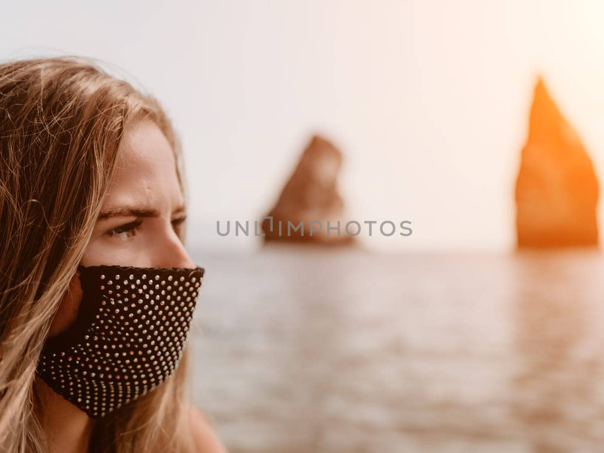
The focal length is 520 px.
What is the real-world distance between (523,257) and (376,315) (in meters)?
37.9

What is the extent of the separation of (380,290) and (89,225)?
2103cm

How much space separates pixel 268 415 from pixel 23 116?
4.31 metres

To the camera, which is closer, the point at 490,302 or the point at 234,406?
the point at 234,406

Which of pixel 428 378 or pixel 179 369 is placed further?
pixel 428 378

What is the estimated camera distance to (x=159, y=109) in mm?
1388

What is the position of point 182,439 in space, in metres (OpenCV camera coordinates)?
(-0.34, 0.61, 1.51)

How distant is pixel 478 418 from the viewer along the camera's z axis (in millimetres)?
4896

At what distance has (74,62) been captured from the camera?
4.20ft

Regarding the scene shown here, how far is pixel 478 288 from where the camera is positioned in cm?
2117

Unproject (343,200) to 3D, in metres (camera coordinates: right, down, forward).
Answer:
(4.69, -2.94, 59.13)

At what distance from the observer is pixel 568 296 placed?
1668 centimetres

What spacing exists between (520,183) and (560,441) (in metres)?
46.0

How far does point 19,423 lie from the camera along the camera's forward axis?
109 centimetres

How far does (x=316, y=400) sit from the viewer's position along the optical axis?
5553 mm

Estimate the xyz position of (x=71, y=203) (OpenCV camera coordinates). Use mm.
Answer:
(-476, -46, 1084)

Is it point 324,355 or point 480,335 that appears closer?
point 324,355

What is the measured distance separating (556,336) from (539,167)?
3996 centimetres

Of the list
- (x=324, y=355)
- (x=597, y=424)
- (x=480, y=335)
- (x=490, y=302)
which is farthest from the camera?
(x=490, y=302)

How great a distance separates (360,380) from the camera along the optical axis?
6.42m

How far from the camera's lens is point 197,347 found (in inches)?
325

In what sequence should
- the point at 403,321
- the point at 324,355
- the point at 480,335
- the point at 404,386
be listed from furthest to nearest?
the point at 403,321, the point at 480,335, the point at 324,355, the point at 404,386

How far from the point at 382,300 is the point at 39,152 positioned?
16861mm
